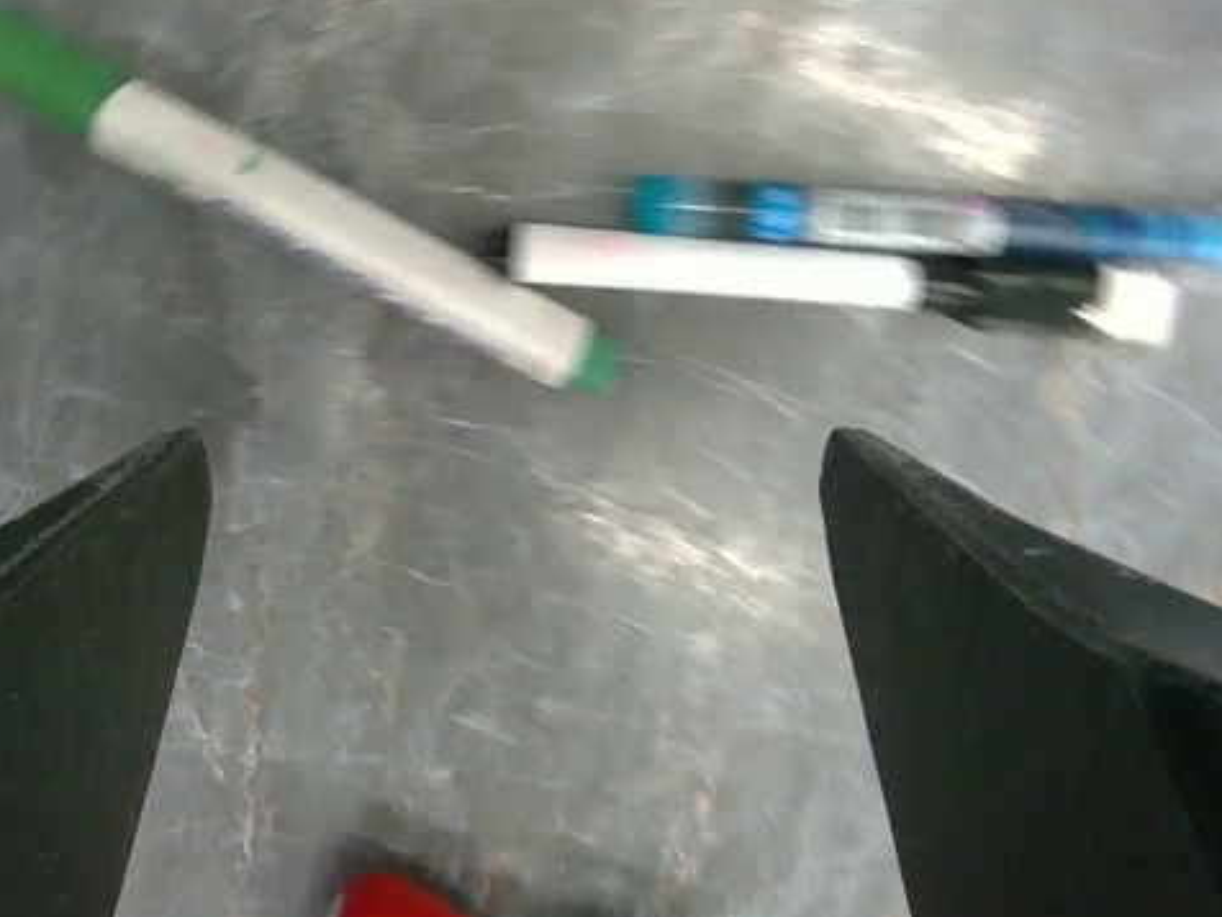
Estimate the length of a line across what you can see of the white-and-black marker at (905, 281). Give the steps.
Physical span ≈ 11.7 cm
Opposite edges: (492, 241), (1177, 308)
Apparent span = sqrt((1177 - 492)^2 + (308 - 241)^2) = 688 px
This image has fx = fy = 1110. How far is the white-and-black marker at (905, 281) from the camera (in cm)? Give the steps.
Depth = focal length * physical span / apparent span = 1110 * 11.7 / 688 = 18.9 cm
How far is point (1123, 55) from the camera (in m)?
0.189
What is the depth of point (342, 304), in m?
0.193
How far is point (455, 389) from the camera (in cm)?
19.7
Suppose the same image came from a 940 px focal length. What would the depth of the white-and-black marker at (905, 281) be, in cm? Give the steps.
Depth = focal length * physical span / apparent span = 940 * 11.7 / 688 = 16.0 cm
